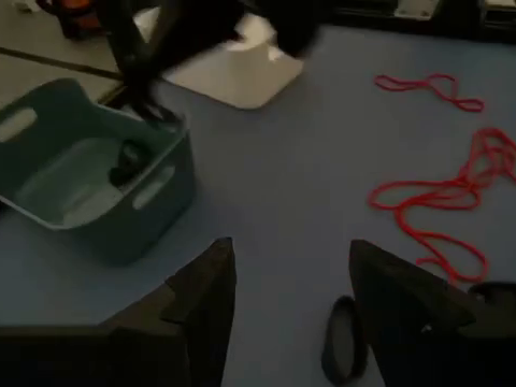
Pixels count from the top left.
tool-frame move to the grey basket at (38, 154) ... 25.4 centimeters to the left; 2.9 centimeters down; 26.8 centimeters forward
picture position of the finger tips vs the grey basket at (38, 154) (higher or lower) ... lower
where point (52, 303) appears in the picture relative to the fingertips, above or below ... below
